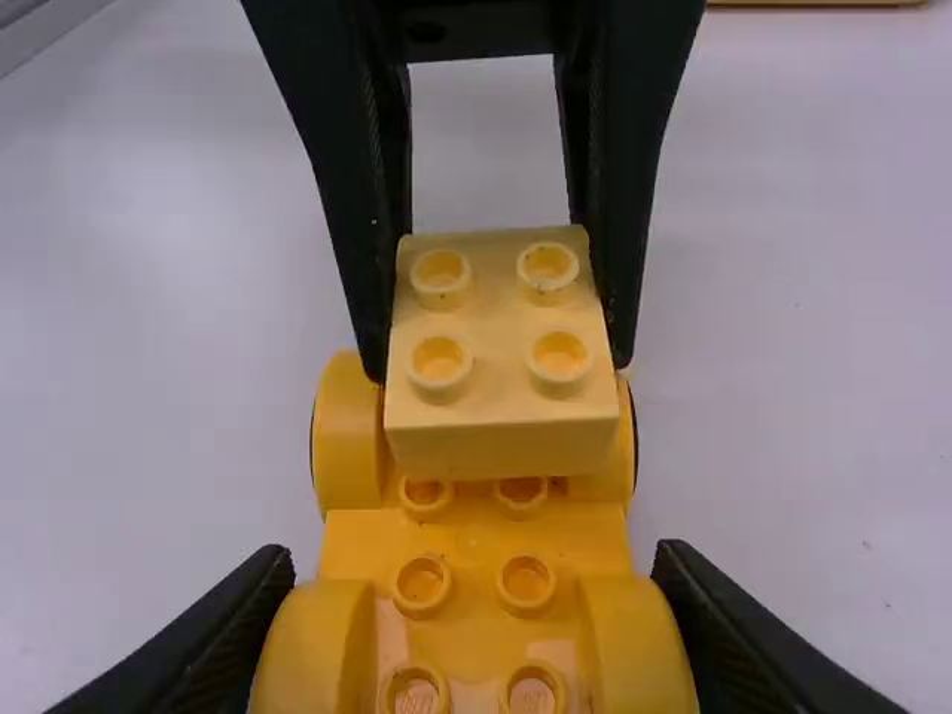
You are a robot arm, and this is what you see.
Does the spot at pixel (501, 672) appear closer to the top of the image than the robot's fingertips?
No.
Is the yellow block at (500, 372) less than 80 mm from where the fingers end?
Yes.
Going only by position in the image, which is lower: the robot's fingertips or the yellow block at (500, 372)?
The robot's fingertips.
